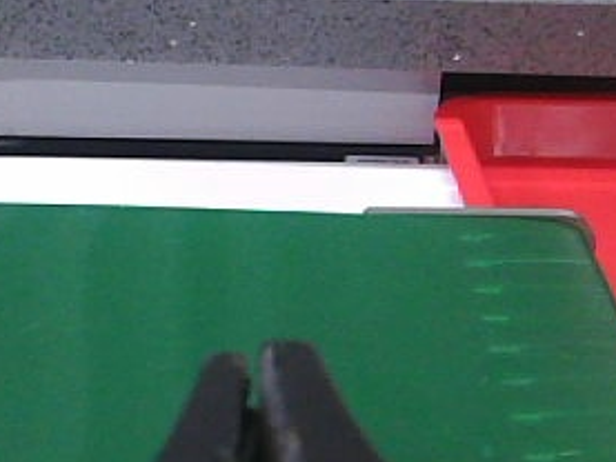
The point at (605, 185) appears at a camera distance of 0.538 metres.
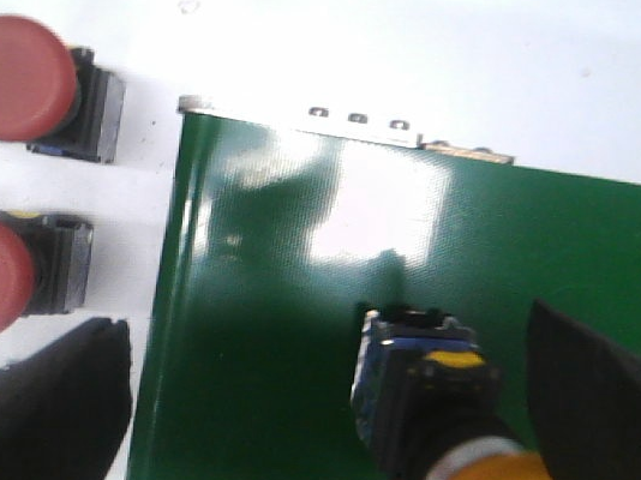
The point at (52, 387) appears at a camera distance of 0.086 metres.
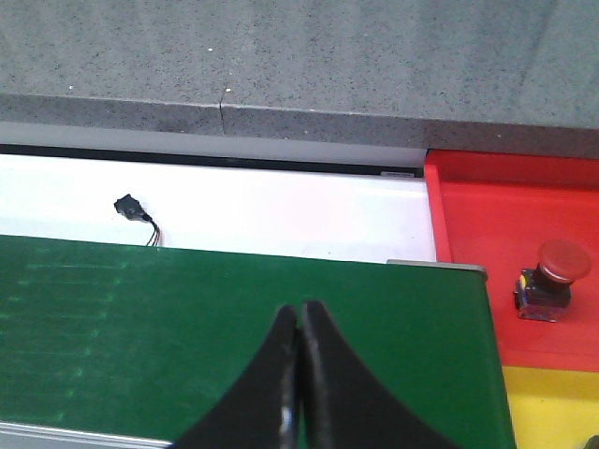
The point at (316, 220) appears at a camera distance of 0.489 metres.
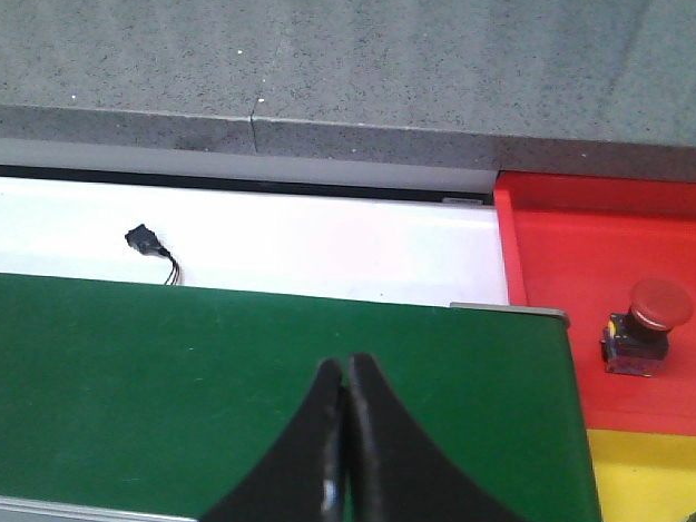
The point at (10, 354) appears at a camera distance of 0.352 metres.
